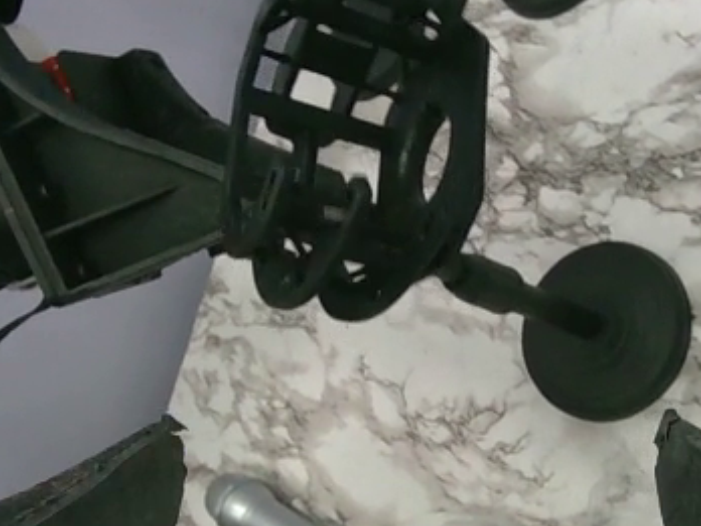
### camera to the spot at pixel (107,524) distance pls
~0.118 meters.

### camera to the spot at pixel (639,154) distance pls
~0.485 meters.

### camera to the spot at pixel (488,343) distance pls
~0.533 meters.

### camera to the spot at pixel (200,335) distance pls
~0.798 meters.

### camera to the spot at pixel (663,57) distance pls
~0.490 meters.

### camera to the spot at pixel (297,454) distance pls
~0.650 meters.

